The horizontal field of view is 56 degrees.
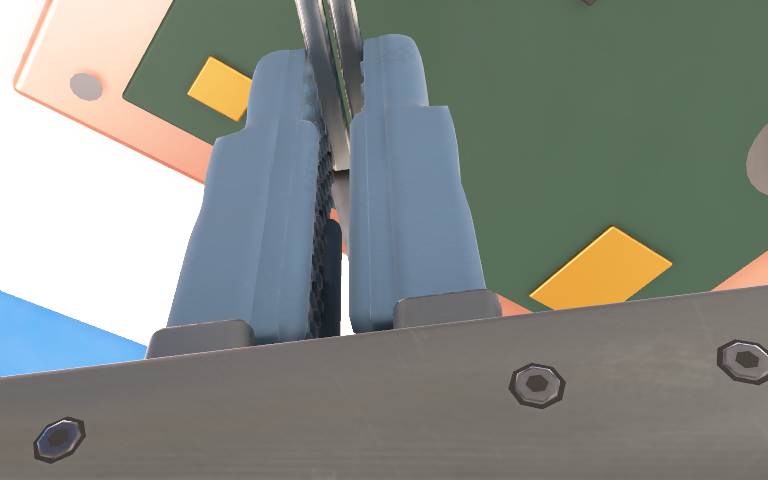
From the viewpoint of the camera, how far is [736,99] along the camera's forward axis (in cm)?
23.1

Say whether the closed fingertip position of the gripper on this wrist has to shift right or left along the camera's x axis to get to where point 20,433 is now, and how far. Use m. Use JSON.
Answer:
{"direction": "left", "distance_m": 0.026}

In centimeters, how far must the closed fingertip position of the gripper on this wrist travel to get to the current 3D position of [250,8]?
7.3

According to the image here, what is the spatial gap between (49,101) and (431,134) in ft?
0.538

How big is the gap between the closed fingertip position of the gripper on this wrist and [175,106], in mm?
96

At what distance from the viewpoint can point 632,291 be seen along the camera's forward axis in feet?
0.940

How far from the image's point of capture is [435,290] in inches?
3.36

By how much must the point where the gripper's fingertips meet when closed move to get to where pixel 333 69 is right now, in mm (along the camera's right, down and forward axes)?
(-2, -5, -8)

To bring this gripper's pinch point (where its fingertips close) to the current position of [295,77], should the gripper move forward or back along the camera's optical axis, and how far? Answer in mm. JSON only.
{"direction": "back", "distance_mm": 18}

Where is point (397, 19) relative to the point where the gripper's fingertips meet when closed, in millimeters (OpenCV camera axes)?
(12, -36, 59)

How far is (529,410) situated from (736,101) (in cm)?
20.8

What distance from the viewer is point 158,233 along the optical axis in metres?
0.275

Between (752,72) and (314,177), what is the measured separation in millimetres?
175

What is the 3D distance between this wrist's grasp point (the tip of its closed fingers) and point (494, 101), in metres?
0.091

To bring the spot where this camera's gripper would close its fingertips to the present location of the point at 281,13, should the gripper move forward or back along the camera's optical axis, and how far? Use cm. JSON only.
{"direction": "forward", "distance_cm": 5.6}

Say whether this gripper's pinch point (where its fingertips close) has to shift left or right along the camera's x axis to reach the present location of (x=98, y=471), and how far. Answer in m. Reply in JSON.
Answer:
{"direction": "left", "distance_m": 0.017}

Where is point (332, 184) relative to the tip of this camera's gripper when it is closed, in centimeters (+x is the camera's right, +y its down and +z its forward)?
(-0.4, 1.6, 0.9)

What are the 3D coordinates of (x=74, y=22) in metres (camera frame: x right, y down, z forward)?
(-0.091, -0.064, 0.210)

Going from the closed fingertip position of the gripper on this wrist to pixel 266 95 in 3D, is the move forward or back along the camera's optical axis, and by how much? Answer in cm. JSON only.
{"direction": "back", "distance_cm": 2.3}

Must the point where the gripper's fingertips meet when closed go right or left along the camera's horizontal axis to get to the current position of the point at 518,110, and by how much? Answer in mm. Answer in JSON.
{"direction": "right", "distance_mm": 51}
